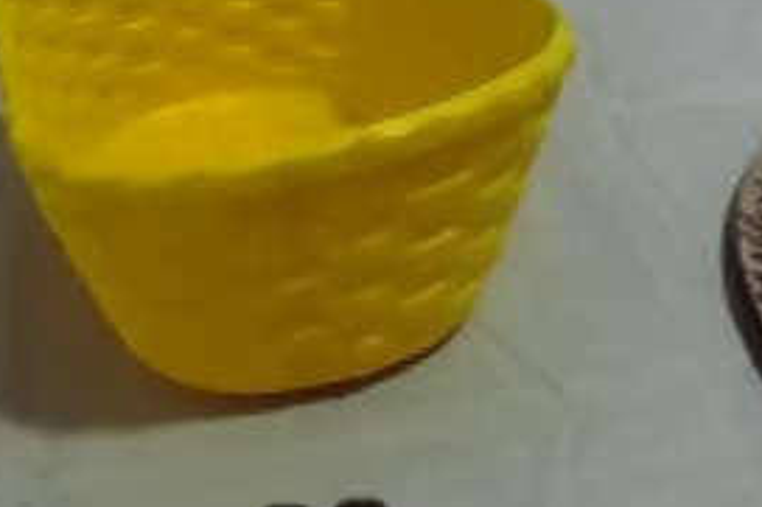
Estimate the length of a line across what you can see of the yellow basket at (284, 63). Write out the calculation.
Real span ≈ 17.0 cm
Opposite edges: (26, 175), (558, 82)
Span in the image = sqrt((558 - 26)^2 + (175 - 82)^2) = 540 px
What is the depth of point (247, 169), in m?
0.304
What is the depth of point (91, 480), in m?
0.367
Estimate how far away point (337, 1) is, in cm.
50.8
